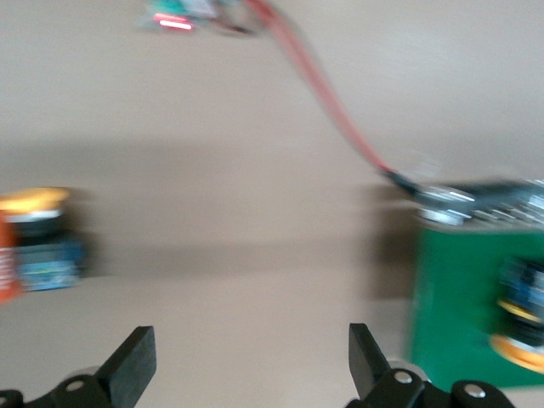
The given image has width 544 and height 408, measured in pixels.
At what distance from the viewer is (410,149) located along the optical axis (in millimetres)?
284

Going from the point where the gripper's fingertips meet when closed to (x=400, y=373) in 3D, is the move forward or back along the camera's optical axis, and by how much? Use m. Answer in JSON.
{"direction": "back", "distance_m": 0.058}

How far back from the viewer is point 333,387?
0.355 metres

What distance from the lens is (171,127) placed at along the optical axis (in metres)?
0.260

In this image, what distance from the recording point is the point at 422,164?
28.9 centimetres

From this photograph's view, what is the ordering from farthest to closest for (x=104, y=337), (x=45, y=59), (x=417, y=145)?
(x=104, y=337)
(x=417, y=145)
(x=45, y=59)

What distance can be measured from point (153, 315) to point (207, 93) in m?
0.207

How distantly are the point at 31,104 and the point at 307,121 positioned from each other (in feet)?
0.695

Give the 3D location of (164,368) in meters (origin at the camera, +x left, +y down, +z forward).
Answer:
(0.110, 0.161, 0.327)

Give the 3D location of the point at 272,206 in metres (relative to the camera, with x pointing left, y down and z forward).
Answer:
(0.002, -0.001, 0.288)

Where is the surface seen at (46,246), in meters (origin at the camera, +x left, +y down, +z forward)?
(0.177, 0.030, 0.252)

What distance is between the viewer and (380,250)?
310 mm

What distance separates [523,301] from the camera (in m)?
0.245

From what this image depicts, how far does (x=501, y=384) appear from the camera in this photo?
279 millimetres

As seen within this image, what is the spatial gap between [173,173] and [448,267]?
0.742ft

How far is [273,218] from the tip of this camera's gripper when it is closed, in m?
0.138

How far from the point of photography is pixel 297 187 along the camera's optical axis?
285 mm

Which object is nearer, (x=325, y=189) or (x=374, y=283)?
(x=325, y=189)

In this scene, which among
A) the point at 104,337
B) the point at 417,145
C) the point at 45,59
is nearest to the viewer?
the point at 45,59

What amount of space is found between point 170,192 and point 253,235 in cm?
8.0

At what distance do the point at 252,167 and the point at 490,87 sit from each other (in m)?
0.211

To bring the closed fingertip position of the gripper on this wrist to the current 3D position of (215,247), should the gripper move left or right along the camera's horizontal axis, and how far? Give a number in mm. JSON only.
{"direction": "left", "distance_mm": 43}

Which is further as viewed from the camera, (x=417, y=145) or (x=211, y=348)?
(x=211, y=348)

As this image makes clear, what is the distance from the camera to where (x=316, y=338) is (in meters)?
0.334

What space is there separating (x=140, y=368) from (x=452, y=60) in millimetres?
303

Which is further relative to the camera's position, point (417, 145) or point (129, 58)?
point (417, 145)

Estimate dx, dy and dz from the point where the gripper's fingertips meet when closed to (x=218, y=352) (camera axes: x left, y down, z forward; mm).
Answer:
(46, 82, 163)
